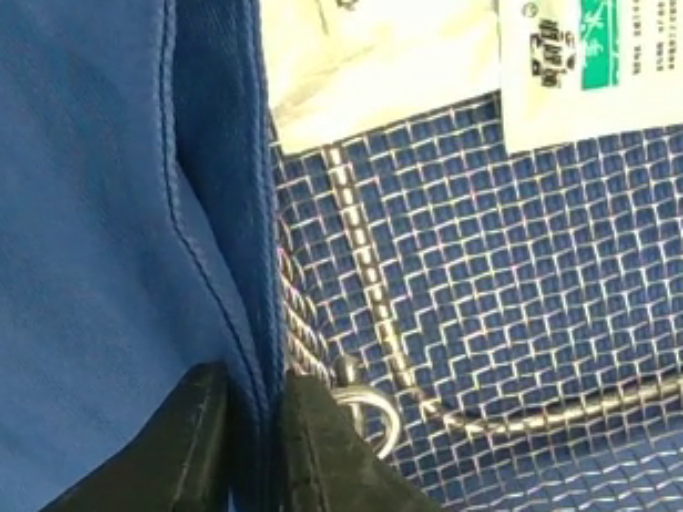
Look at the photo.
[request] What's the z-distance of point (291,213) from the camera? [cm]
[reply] 22.3 cm
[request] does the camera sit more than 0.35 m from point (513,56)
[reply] no
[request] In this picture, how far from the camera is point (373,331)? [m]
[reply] 0.238 m
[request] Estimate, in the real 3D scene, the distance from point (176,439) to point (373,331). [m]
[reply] 0.133 m
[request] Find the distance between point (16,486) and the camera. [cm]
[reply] 20.7 cm
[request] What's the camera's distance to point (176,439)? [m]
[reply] 0.108 m
